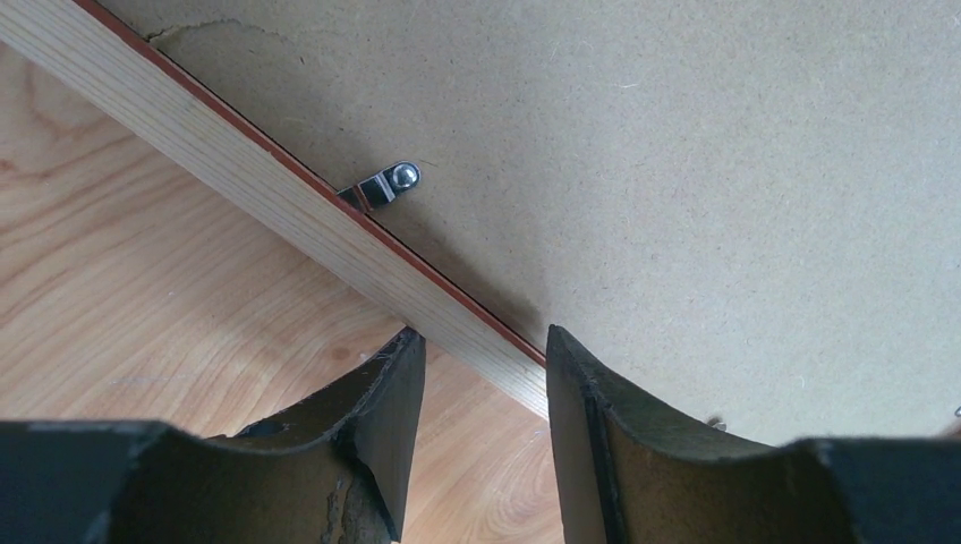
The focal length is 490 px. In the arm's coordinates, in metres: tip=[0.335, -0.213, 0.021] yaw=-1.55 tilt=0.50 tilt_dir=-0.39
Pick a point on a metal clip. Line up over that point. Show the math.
Metal clip: at (368, 195)
Going straight down, the gripper lands at: (483, 330)
Gap right in the picture: about -0.030 m
Gap up in the picture: about 0.044 m
Picture right, in the arm's axes = (cos(yaw), sin(yaw)) = (cos(-1.55), sin(-1.55)) = (0.021, -1.000)
Picture up, in the arm's axes = (-sin(yaw), cos(yaw)) = (1.000, 0.021)
Move = gap right * picture right + gap up * picture up = -0.030 * (0.021, -1.000) + 0.044 * (1.000, 0.021) = (0.043, 0.031) m
Target = tip + move = (0.335, -0.213) + (0.043, 0.031) = (0.378, -0.182) m
Length of the move = sqrt(0.043^2 + 0.031^2) = 0.053 m
Lined up before moving (within 0.02 m)? 0.053 >= 0.02, so no
